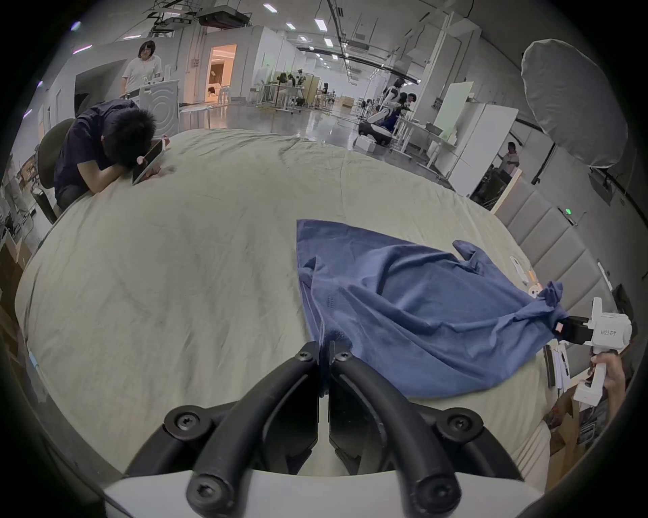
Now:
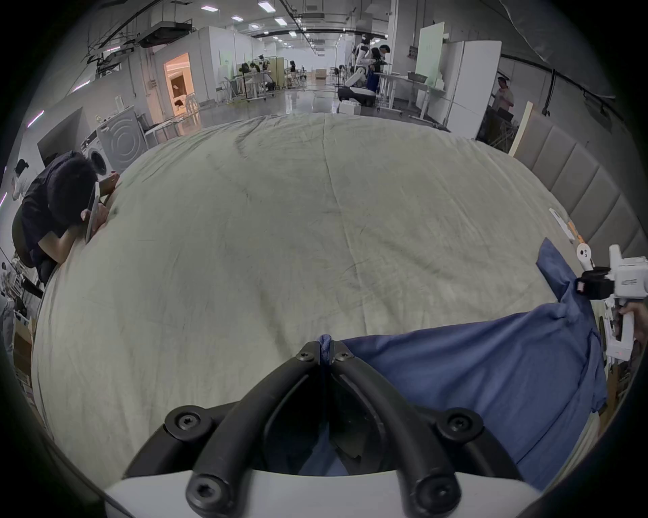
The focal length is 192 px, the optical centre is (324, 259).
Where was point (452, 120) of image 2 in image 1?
[454, 174]
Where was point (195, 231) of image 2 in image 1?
[255, 203]
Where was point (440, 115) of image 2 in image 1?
[445, 167]
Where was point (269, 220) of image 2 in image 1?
[304, 210]
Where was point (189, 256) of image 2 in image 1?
[252, 215]
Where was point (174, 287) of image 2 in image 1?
[241, 228]
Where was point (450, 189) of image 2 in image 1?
[417, 222]
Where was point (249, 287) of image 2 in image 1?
[292, 238]
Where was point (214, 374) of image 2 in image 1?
[265, 272]
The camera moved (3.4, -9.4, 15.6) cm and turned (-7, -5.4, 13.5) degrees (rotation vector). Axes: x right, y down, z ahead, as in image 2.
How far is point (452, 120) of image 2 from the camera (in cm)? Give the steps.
In image 1: (454, 174)
Lens distortion: too large to triangulate
Depth ≈ 207.8 cm
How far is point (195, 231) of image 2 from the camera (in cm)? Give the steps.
In image 1: (255, 203)
Lens distortion: too large to triangulate
Depth ≈ 21.8 cm
